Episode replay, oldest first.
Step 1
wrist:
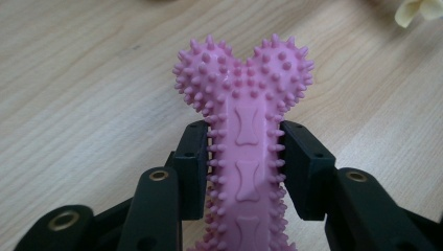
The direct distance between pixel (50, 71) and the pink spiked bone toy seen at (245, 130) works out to 0.154m.
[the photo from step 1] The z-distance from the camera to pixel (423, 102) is 0.173m.
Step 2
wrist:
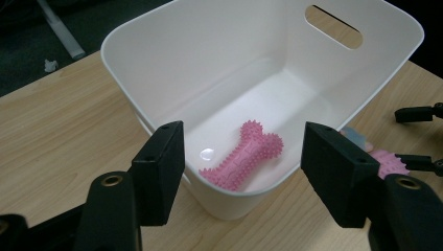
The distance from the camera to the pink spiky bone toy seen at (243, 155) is 0.265m.
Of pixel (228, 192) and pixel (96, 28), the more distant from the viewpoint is pixel (96, 28).
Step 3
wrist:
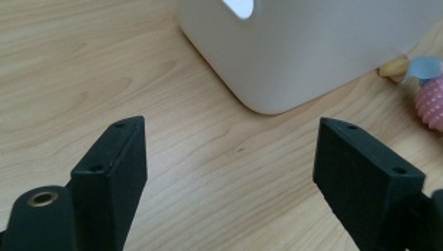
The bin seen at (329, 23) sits 0.200m from the camera.
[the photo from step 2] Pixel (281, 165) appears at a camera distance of 0.290m.
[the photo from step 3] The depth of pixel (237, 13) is 0.230m.
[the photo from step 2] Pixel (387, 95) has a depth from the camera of 0.360m.
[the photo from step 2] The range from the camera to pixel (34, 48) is 1.280m.
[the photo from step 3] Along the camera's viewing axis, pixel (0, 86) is 0.257m out.
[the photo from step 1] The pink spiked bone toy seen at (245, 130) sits 0.078m from the camera.
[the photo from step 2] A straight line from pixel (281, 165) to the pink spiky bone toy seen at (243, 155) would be 0.059m long.
